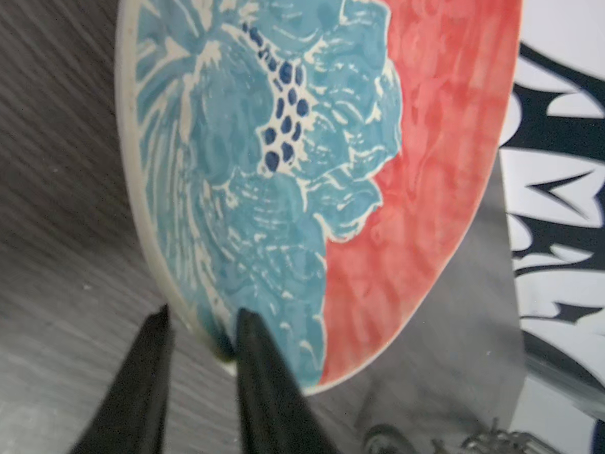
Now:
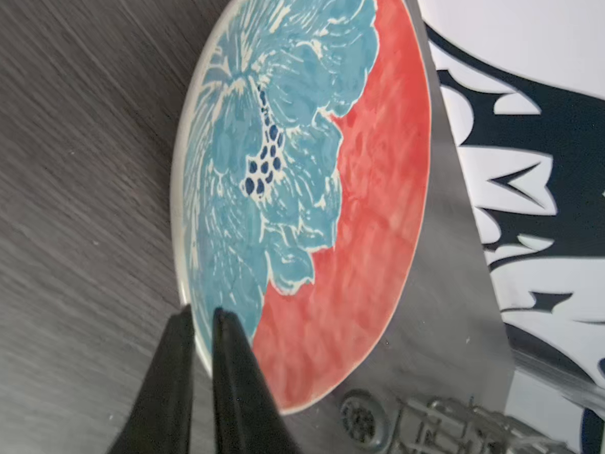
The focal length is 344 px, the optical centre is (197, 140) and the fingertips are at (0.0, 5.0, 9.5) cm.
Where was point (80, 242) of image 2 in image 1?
[66, 288]
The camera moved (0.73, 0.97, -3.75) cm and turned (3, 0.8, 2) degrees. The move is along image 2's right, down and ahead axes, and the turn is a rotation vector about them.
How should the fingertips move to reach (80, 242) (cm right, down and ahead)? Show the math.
Match in image 1: (66, 288)
Lens distortion: small
Without the rotation = (66, 288) rotated by (-3, -0.8, -2) degrees = (63, 315)
Parallax in y = 315 - 242 = 73 px
Pixels from centre = 315 - 140 = 175 px
Depth = (focal length · move down - pixels from centre · move ahead) / parallax = (344 · 0.97 - 175 · (-3.75)) / 73 = (333.68 - (-656.25)) / 73 = 989.93 / 73 = 13.6 cm
Right of the camera ≈ -4.6 cm
Down from the camera ≈ 3.8 cm
Offset = (right, down, depth) - fingertips = (-4.6, 3.8, 13.6) - (0.0, 5.0, 9.5) = (-4.6, -1.2, 4.1) cm
Would closing now pinch that exact spot? no
